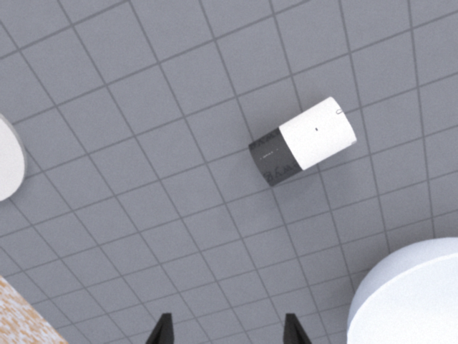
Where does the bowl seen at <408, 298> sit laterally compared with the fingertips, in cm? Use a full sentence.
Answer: The side offset from the fingertips to the bowl seen at <408, 298> works out to 16.9 cm to the right.
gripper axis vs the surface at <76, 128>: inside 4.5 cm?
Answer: no
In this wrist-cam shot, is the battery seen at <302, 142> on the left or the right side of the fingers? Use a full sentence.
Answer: Relative to my fingers, the battery seen at <302, 142> is on my right.
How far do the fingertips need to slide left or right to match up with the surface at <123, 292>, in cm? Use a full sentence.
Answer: The left/right gap between the gripper fingers and the surface at <123, 292> measures 9.7 cm to the left.
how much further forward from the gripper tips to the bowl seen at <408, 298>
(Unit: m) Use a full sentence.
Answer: Counting only the direction the gripper points, the bowl seen at <408, 298> is ahead of the jaw tips by 0.157 m.
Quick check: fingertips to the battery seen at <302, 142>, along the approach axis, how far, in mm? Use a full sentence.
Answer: The approach-axis offset between the TCP and the battery seen at <302, 142> is 125 mm.
